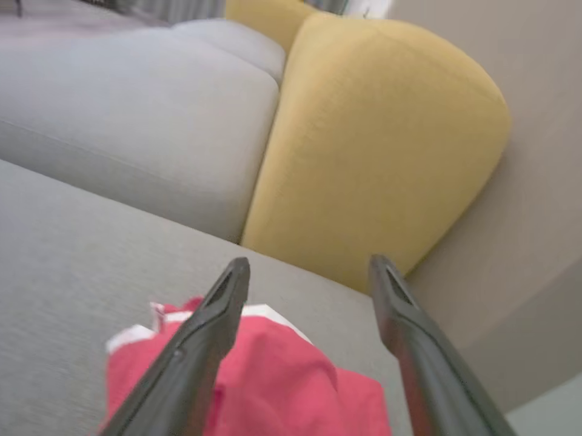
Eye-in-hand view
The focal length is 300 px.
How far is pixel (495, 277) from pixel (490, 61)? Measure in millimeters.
424 millimeters
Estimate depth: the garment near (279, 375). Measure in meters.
0.181 meters
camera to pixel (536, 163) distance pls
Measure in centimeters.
38.7 centimeters
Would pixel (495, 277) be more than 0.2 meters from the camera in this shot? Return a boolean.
true
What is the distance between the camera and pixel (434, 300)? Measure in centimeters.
47.0 centimeters
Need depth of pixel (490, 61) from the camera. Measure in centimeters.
55.7 centimeters
